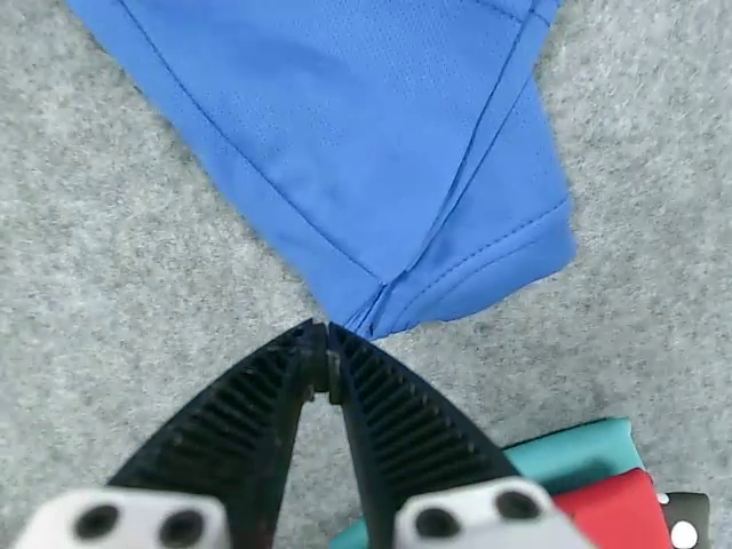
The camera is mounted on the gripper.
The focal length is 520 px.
measured depth of point 317,116 (centimeters): 17.3
estimated depth of point 95,222 (centimeters): 19.1
point 422,494 / point 420,237 distance (centimeters): 11.1
point 422,494 depth estimate (centimeters): 8.4
